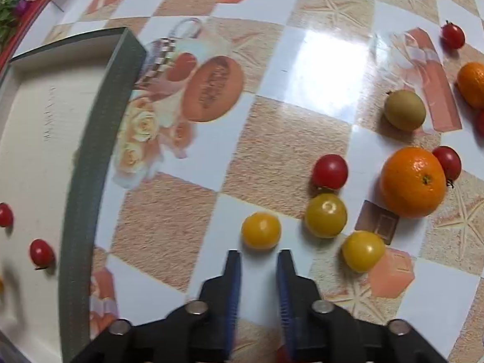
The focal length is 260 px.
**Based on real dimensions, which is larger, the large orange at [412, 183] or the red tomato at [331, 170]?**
The large orange

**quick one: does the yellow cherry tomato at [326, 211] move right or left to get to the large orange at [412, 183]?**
Right

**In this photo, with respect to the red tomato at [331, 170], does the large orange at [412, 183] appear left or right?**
Right

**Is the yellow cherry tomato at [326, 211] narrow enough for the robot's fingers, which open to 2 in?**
Yes

